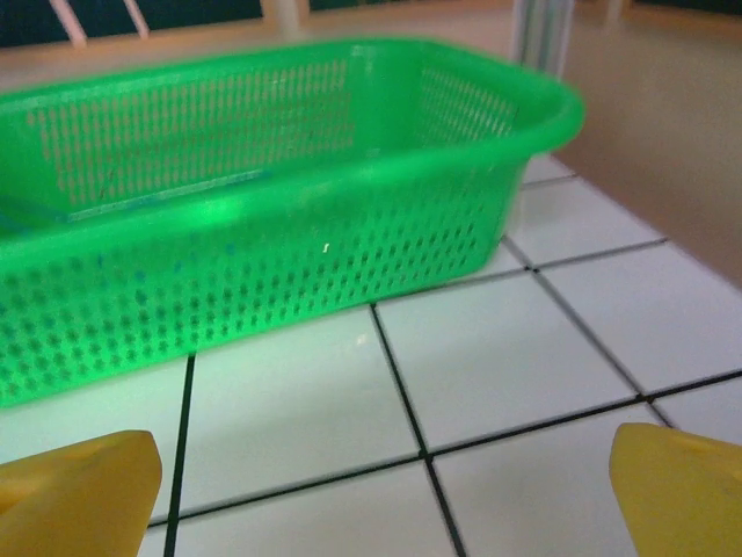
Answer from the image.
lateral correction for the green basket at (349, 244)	left by 0.012 metres
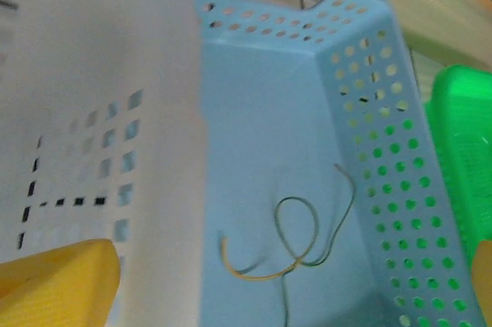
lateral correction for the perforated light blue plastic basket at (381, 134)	right by 0.072 metres
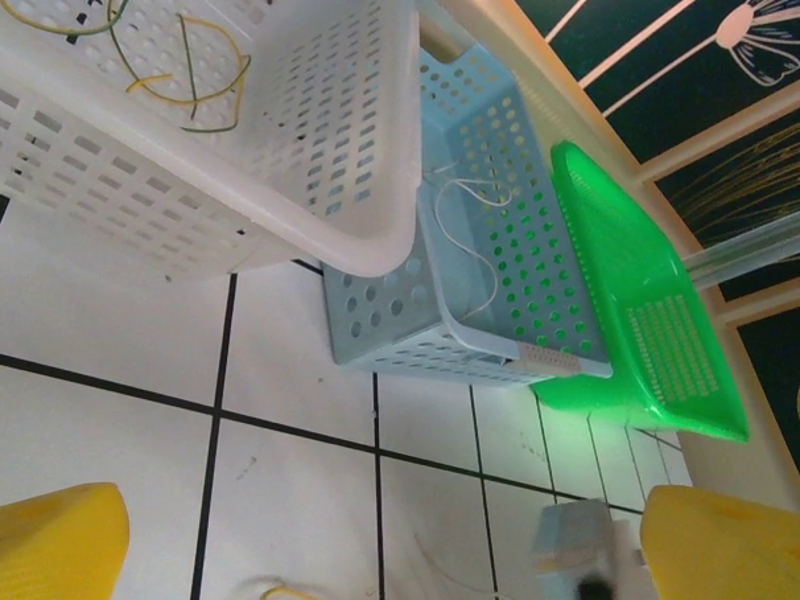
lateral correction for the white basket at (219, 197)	left by 0.043 metres
